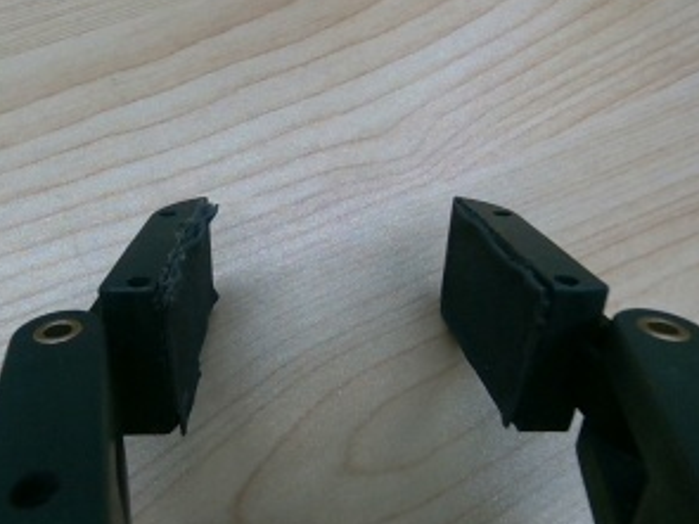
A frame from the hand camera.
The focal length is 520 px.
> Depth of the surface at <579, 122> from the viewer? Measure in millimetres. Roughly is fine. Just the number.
137
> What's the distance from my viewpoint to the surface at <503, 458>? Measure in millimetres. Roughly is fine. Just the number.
99
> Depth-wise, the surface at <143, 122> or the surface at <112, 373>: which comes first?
surface at <112, 373>
